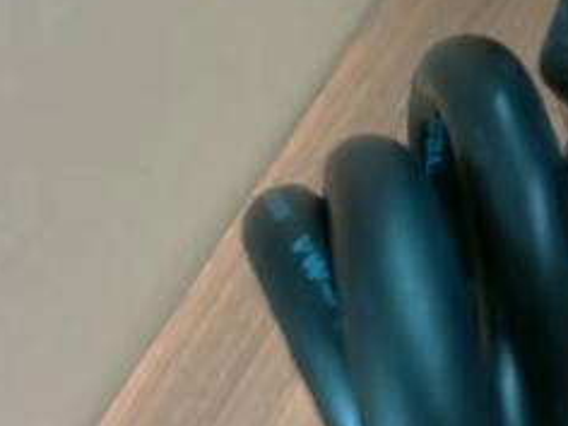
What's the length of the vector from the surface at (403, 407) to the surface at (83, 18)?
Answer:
That's roughly 493 millimetres.
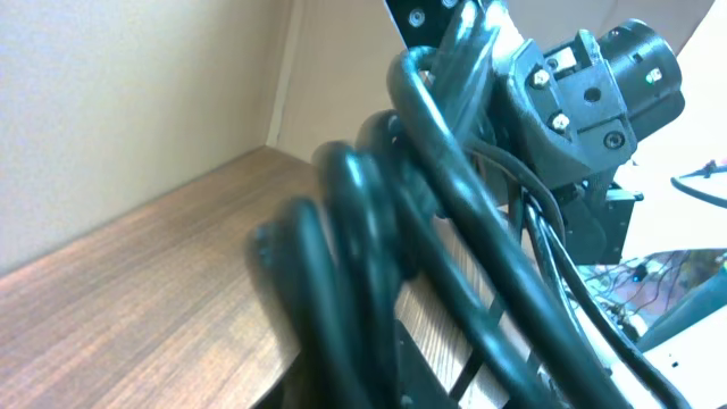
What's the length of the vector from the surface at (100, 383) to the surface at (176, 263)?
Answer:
That's roughly 208 millimetres.
